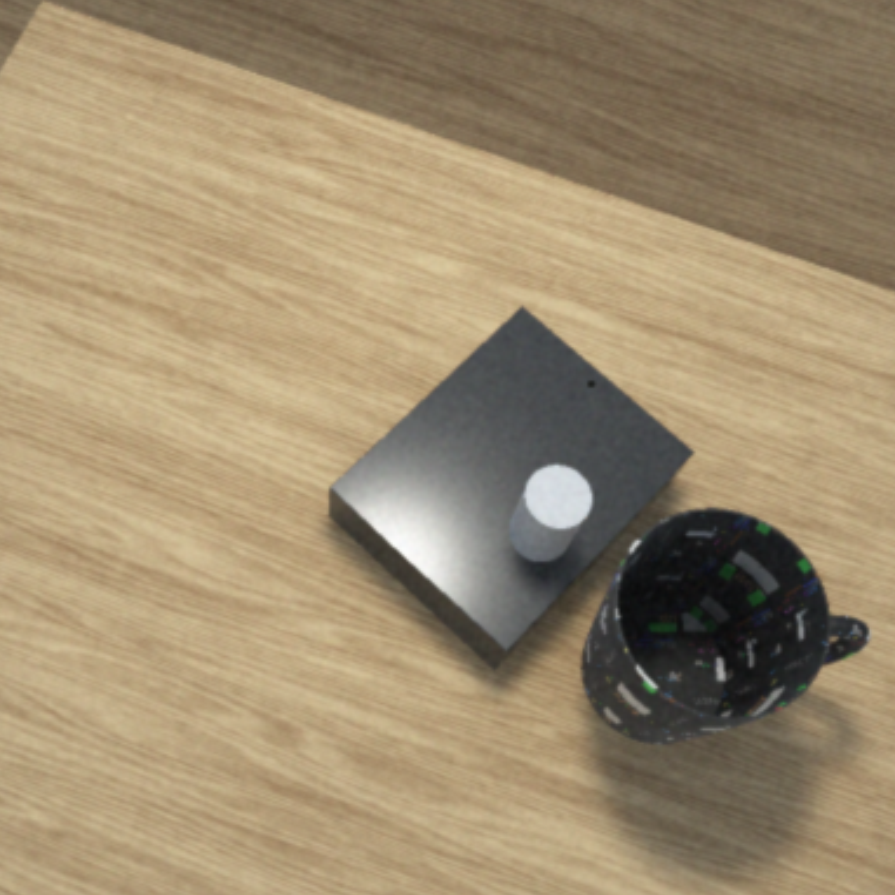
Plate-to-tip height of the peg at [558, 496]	2.0 in
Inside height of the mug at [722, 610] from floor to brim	4.5 in
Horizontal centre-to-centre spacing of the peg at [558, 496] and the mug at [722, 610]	3.4 in
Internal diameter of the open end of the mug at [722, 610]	3.5 in
